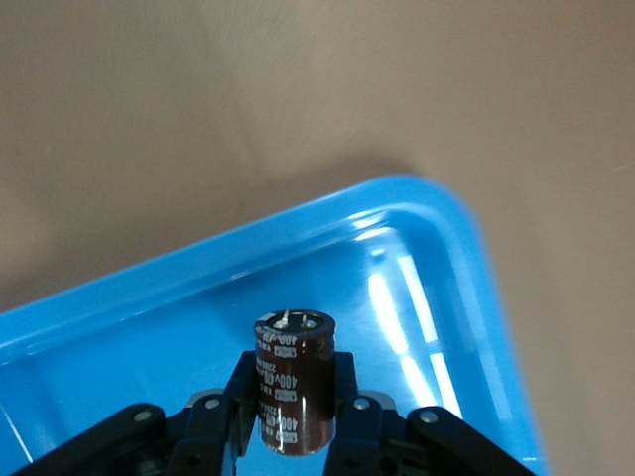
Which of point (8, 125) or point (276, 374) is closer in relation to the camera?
point (276, 374)

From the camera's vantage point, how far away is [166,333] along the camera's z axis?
184 mm

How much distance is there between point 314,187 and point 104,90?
0.10 m

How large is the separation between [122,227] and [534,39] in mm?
210

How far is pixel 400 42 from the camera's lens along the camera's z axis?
0.17 m

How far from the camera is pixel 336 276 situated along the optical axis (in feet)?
0.60

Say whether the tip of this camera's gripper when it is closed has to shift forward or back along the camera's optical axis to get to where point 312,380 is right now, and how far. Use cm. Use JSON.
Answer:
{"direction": "back", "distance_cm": 3.2}

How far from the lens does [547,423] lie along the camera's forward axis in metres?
0.21

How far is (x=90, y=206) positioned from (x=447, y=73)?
17.6 centimetres

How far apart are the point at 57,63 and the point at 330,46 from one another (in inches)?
4.75

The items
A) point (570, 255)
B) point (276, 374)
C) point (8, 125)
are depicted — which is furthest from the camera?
point (570, 255)

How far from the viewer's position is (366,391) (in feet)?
0.44

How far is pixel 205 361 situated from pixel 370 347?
0.08 metres

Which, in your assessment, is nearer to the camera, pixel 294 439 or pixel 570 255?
pixel 294 439

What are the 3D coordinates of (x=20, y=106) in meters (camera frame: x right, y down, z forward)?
(-0.133, -0.060, 0.169)

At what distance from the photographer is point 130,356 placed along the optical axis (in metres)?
0.18

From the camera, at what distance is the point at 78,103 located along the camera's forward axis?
17.0 centimetres

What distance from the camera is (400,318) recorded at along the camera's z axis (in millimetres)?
189

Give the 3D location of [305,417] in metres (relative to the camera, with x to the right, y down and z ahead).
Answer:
(-0.005, 0.061, 0.132)

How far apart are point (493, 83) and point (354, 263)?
0.11 m

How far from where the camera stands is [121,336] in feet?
0.60

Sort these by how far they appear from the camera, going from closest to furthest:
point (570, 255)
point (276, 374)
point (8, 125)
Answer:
point (276, 374), point (8, 125), point (570, 255)

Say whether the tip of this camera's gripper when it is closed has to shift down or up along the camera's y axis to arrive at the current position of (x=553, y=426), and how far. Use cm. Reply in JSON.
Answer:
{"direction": "down", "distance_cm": 3.8}

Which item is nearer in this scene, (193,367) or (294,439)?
(294,439)

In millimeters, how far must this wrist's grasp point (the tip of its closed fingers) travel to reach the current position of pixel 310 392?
35

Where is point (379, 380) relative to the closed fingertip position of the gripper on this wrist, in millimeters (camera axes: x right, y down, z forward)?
(40, 8, 30)

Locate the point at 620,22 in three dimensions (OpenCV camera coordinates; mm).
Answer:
(137, -101, 175)
